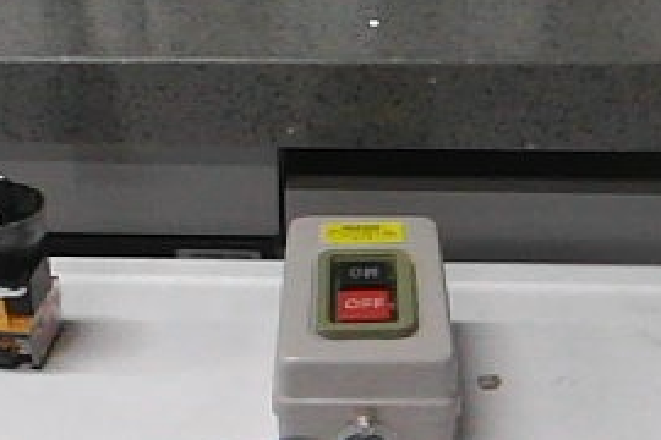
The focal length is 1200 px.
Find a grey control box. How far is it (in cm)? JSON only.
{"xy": [365, 387], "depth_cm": 37.7}
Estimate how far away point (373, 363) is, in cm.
37.3
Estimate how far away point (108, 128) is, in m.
0.51
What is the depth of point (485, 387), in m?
0.44
